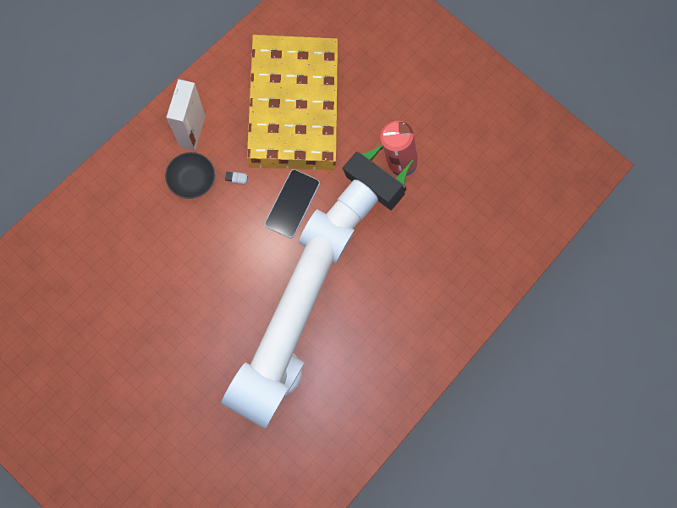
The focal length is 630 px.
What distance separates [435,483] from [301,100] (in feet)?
4.483

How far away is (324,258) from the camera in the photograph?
1.222 meters

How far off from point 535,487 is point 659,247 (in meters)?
1.001

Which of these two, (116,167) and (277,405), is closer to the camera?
(277,405)

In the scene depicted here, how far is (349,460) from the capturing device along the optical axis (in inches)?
53.29

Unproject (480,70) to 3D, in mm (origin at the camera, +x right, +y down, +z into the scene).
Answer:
(357, -462, 1582)

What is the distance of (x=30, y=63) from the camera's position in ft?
7.734

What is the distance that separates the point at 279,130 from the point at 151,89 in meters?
1.131

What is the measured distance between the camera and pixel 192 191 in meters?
1.460

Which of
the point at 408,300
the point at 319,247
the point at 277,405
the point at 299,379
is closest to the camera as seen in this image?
the point at 277,405

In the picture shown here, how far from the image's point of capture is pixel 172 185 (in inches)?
56.86

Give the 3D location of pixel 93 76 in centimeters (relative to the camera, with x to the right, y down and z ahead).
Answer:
(-92.2, -66.7, 236.2)

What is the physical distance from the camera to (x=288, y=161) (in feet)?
4.740

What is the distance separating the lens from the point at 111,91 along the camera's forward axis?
235.4 centimetres

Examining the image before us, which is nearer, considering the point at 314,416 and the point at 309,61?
the point at 314,416

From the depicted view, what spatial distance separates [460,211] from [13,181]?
1.652 meters

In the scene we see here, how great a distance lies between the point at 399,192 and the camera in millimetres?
1264

